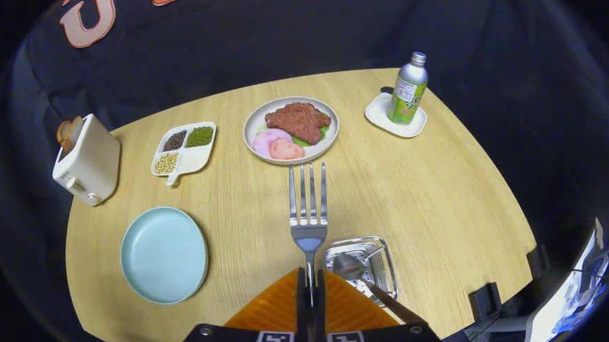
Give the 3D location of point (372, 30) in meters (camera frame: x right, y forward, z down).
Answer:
(0.204, 0.562, -0.506)

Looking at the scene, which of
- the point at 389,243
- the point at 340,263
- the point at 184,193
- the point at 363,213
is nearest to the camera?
the point at 340,263

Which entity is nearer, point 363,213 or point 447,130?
point 363,213

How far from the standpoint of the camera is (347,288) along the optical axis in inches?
4.29

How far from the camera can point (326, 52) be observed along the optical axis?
633 millimetres

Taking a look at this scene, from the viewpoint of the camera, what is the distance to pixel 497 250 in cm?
29.0

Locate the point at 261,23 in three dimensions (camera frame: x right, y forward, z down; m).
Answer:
(-0.125, 0.502, -0.473)

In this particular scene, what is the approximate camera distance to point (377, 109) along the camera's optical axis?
20.35 inches

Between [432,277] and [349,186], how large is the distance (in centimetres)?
23.5

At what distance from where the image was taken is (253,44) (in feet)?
1.855

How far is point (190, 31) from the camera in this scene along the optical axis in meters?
0.472

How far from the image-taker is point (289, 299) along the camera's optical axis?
98mm

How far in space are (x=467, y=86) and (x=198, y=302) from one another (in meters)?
1.172

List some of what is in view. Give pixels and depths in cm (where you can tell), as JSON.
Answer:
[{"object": "spoon", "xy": [349, 266], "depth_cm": 28.0}, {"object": "light blue plate", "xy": [164, 255], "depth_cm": 33.3}, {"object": "round wooden table", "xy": [432, 197], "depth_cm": 37.1}, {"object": "wire cutlery holder", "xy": [380, 252]}, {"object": "white coaster", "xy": [411, 129], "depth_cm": 47.4}, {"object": "white toaster", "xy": [88, 160]}]

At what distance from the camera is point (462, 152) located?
0.429m

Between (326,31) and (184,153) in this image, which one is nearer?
(184,153)

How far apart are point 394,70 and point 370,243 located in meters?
0.641

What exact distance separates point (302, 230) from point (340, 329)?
9.0 centimetres
